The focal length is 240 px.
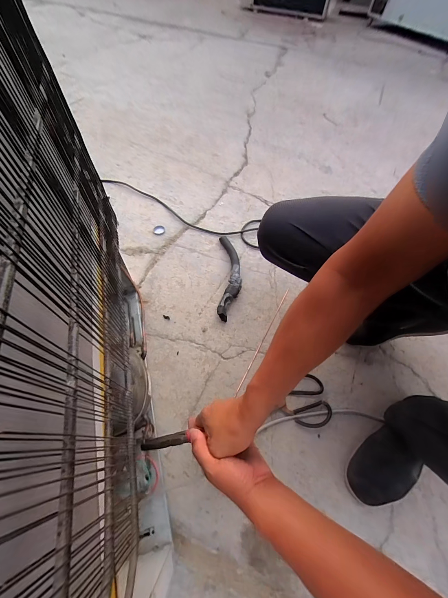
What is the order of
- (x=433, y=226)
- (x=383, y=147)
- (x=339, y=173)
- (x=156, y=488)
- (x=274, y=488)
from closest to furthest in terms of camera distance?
(x=433, y=226) → (x=274, y=488) → (x=156, y=488) → (x=339, y=173) → (x=383, y=147)

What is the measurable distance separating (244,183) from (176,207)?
0.311m

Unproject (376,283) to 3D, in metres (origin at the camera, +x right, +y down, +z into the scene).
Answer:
(0.172, -0.017, 0.270)

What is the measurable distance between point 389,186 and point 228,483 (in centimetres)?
132.1

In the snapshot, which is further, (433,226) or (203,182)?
(203,182)

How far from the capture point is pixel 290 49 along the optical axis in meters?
1.658

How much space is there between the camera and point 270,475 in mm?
354

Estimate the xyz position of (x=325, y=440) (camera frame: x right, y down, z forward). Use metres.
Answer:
(0.224, 0.313, 0.529)

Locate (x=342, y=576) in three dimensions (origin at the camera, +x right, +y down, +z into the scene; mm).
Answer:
(118, 276, 239)

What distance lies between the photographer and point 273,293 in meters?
0.721

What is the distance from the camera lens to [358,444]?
0.523 metres

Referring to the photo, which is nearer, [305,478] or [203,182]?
[305,478]

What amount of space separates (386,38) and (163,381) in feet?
9.221

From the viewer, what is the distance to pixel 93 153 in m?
1.005

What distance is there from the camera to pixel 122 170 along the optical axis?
3.227ft

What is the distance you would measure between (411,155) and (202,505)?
5.413 feet

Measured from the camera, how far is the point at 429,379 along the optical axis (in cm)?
61.7

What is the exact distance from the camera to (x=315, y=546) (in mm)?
263

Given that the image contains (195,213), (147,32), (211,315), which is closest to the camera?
(211,315)

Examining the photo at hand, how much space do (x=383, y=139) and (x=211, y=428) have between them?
1.625 m

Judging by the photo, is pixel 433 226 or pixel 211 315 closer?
pixel 433 226

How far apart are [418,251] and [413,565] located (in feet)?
1.967

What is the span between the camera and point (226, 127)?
1.212 meters
